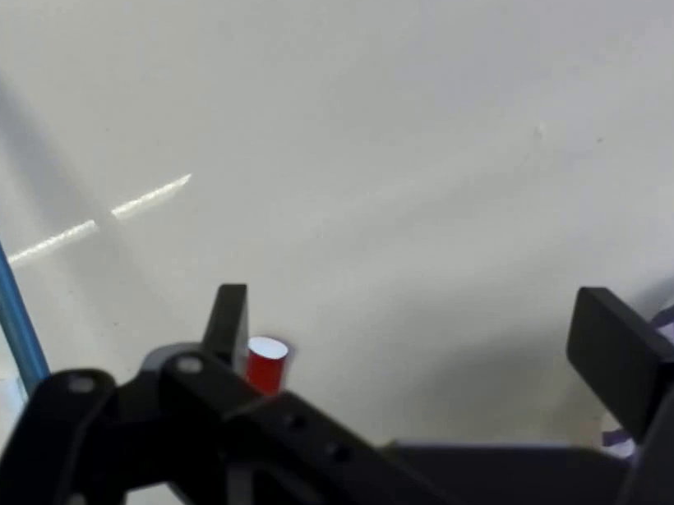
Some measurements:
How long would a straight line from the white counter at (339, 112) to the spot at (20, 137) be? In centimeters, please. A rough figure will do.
12
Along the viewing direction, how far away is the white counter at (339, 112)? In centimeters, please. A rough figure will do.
21
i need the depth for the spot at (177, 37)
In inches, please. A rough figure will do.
8
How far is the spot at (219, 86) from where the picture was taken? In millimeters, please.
206
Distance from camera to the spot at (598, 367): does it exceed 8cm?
yes
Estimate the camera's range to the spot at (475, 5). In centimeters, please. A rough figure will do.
20
